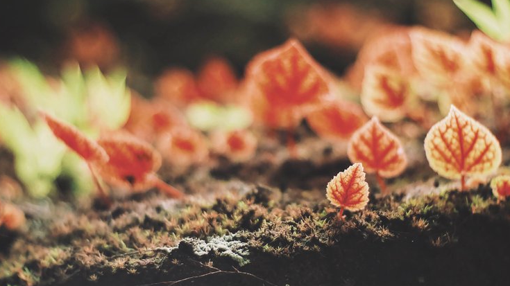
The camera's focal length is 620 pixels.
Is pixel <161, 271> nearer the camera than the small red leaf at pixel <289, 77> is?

yep

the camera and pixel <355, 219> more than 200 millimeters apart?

nope

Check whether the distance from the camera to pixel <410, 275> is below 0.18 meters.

yep

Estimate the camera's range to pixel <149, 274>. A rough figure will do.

Roughly 13 centimeters.

